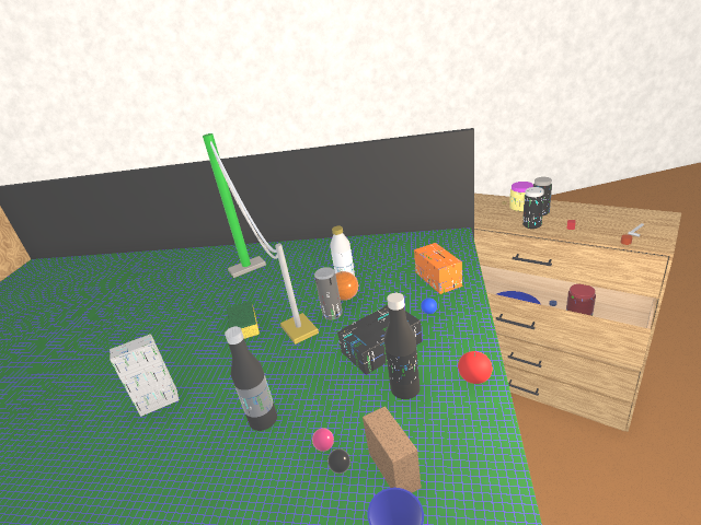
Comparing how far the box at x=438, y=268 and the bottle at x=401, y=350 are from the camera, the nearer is the bottle.
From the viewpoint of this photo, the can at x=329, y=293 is 44 inches away.
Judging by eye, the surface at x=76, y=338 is 49 inches from the camera.
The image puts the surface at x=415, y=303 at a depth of 46 inches.
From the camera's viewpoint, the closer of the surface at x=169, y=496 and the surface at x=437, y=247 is the surface at x=169, y=496.
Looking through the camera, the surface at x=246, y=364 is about 32 inches away.
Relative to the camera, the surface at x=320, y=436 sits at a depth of 32 inches.
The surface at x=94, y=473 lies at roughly 33 inches from the camera.
